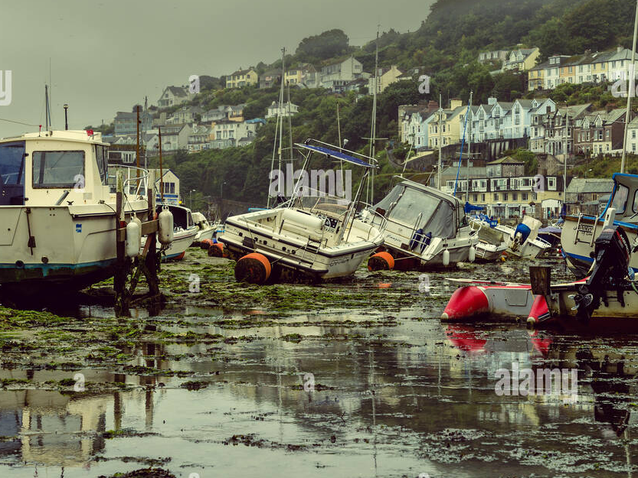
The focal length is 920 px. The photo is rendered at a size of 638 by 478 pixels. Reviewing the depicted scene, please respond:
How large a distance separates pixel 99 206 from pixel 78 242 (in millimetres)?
1242

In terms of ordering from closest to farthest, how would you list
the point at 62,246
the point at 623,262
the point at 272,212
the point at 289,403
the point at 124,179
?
the point at 289,403 → the point at 623,262 → the point at 62,246 → the point at 124,179 → the point at 272,212

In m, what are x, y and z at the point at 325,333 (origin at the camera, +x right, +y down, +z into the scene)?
(0.10, 1.60, 15.75)

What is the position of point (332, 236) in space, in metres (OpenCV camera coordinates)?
(0.36, -0.07, 25.52)

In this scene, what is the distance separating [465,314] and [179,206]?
23.9 meters

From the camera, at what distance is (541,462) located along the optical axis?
23.2 feet

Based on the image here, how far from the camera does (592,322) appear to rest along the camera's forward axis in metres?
15.2

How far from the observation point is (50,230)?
17.2 m

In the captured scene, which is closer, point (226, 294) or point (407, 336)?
point (407, 336)

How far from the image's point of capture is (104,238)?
18.4 metres

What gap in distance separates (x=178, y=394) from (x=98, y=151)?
1151 cm

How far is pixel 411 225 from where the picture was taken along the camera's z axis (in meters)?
33.4

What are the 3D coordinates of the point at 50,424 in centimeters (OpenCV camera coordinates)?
(-240, 166, 822)

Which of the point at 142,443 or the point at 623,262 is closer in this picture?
the point at 142,443

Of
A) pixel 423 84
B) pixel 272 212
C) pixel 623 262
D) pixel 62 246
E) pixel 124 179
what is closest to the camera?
pixel 623 262

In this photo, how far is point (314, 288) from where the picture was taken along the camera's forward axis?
2448 cm

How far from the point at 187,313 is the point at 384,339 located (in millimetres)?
5070

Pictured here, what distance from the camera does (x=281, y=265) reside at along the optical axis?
25.0 m

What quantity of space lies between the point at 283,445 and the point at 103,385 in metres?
3.38

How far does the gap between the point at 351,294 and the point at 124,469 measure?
17123 millimetres

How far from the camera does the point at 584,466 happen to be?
22.8 feet

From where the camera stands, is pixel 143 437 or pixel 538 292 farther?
pixel 538 292

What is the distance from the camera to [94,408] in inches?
354
